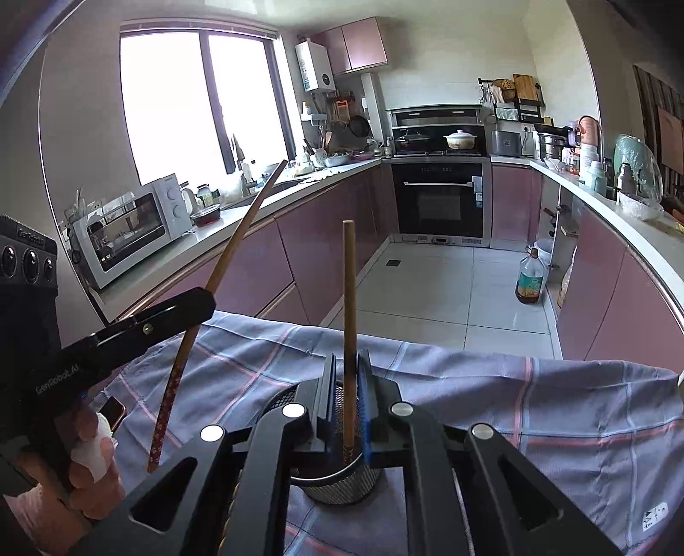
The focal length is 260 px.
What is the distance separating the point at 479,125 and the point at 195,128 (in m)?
2.28

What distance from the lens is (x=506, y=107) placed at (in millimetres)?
1576

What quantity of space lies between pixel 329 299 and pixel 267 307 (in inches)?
21.08

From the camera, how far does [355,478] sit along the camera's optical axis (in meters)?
0.15

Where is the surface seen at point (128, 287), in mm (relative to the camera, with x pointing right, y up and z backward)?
(-602, 24, -553)

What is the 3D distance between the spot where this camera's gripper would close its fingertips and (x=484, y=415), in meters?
0.20

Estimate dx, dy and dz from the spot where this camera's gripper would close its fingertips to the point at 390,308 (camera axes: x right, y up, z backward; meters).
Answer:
(0.294, -0.038, -1.505)

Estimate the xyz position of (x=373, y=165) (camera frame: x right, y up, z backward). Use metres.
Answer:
(0.240, 1.033, -1.889)

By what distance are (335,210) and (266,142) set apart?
1.01 meters

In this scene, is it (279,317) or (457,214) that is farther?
(457,214)

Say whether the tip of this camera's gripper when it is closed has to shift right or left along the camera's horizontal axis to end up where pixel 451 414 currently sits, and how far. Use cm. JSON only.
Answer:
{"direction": "right", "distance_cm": 11.2}

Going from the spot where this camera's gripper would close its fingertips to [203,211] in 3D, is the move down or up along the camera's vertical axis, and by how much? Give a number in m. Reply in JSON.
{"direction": "up", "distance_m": 0.407}

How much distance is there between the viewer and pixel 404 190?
2.09 meters

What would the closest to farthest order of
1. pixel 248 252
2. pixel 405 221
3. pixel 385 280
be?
1. pixel 248 252
2. pixel 385 280
3. pixel 405 221

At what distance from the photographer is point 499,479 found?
45mm

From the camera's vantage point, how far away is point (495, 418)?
0.22 meters

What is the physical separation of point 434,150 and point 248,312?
2.02m

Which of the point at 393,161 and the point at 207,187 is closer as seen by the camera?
the point at 207,187

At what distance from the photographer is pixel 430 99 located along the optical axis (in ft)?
6.30

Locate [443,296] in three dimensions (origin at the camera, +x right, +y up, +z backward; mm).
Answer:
(655, 1, -1630)

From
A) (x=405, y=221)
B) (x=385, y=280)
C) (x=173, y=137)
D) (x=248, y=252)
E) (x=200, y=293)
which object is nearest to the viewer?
(x=200, y=293)

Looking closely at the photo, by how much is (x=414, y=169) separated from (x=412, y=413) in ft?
7.36

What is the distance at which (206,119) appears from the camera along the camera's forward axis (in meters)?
1.25

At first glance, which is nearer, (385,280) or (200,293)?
(200,293)

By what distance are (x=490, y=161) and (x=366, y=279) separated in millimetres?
1374

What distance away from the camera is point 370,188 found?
1915 mm

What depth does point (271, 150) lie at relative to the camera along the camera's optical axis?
6.218ft
